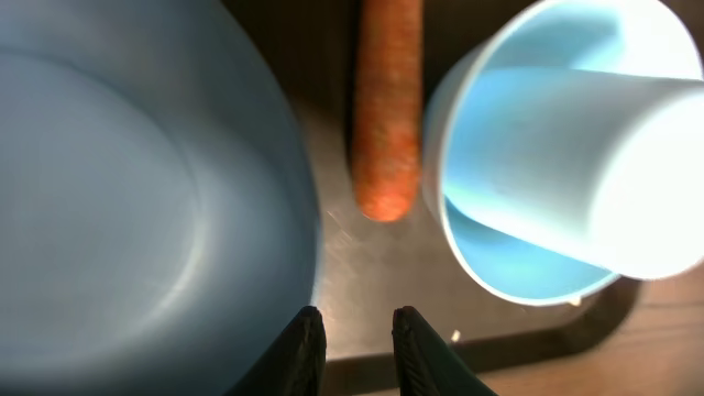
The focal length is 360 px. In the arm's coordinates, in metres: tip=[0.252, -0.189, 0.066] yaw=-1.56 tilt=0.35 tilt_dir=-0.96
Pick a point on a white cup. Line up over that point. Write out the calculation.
White cup: pixel (575, 165)
Going straight down, the gripper lands at: (307, 233)
Gap right in the picture: about 0.065 m
Gap up in the picture: about 0.040 m
Picture right, in the arm's axes = (cos(yaw), sin(yaw)) = (cos(-1.56), sin(-1.56)) = (0.011, -1.000)
Picture up, in the arm's axes = (-sin(yaw), cos(yaw)) = (1.000, 0.011)
Move = gap right * picture right + gap up * picture up = 0.065 * (0.011, -1.000) + 0.040 * (1.000, 0.011) = (0.041, -0.065) m
New position = tip + move = (0.252, -0.189) + (0.041, -0.065) = (0.293, -0.254) m
Distance to move = sqrt(0.041^2 + (-0.065)^2) = 0.077 m
Lined up before the move (within 0.02 m)? 0.077 >= 0.02, so no
